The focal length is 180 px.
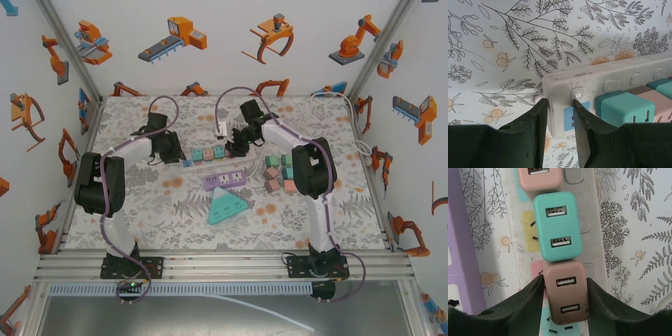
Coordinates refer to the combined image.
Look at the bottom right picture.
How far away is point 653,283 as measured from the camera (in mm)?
194

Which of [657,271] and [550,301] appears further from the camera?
[657,271]

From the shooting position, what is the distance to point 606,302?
0.089 metres

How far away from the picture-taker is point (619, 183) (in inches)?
7.16

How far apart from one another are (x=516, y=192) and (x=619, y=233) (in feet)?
0.357

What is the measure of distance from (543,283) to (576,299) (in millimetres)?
42

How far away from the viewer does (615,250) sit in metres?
0.188

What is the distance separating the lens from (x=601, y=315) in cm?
7.4

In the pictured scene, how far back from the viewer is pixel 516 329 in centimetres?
6.9

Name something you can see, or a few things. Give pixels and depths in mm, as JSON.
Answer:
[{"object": "brown plug", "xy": [565, 292], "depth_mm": 110}]

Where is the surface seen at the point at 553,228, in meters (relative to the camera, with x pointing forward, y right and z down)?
(0.105, -0.004, -0.014)

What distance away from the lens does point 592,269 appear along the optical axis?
0.159 metres

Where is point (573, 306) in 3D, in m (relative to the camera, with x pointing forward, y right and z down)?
(0.113, 0.009, 0.035)

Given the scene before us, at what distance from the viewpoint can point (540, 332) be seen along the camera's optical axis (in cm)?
15.7

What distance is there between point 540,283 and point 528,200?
68 mm

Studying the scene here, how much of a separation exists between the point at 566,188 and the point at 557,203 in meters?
0.052

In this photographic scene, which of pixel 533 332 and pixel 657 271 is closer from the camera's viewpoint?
pixel 533 332

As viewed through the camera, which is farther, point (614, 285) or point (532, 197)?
point (614, 285)
